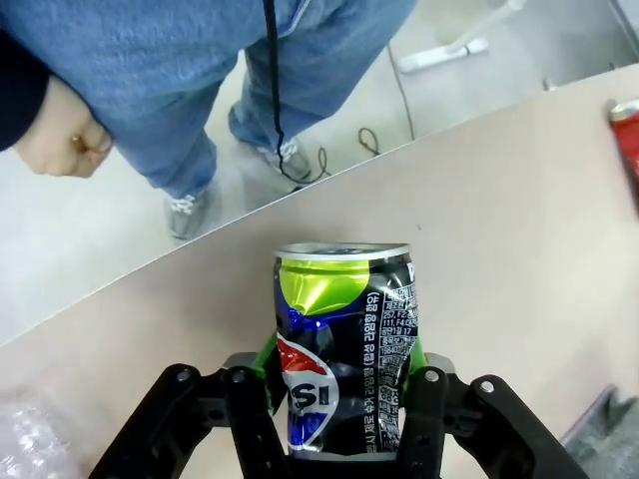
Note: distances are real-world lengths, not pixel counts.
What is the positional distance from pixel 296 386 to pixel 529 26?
77.75 inches

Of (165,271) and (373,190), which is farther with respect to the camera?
(373,190)

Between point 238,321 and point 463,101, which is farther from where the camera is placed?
point 463,101

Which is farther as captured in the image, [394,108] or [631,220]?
[394,108]

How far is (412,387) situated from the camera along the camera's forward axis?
0.106 meters

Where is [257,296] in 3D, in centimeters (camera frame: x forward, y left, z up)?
(18.2, 3.2, -2.7)

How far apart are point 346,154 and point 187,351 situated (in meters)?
0.997

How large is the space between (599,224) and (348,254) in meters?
0.272

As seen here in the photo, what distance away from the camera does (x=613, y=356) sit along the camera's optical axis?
265 mm

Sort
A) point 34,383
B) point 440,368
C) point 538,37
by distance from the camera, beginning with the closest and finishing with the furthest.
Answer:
point 440,368, point 34,383, point 538,37

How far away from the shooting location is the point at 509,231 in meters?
0.221

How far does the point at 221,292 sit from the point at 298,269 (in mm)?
74

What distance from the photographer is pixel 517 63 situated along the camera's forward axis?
4.285 ft

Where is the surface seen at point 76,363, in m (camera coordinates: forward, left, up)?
(0.157, 0.131, -0.064)

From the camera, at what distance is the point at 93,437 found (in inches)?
6.20

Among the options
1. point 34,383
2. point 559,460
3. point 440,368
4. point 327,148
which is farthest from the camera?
point 327,148

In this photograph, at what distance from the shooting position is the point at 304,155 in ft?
3.488

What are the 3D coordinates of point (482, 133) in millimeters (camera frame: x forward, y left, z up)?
(216, -108, 74)

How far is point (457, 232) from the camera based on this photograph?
0.691ft

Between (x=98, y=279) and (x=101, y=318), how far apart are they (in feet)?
2.978

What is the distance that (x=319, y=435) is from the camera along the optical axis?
0.366 feet

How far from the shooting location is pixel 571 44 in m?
1.430

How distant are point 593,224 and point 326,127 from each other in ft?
3.043
